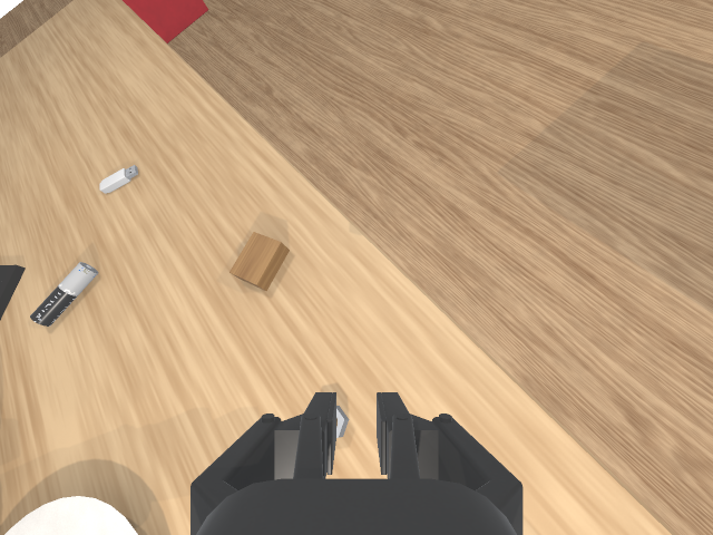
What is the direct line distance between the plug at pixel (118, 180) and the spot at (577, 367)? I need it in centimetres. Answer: 100.9 centimetres
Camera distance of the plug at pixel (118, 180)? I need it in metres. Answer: 0.389 metres
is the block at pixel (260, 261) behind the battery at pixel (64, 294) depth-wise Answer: nope
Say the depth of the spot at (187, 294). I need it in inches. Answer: 12.2 inches
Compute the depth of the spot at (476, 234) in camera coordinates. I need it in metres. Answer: 1.083 metres
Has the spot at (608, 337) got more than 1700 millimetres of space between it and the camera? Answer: nope
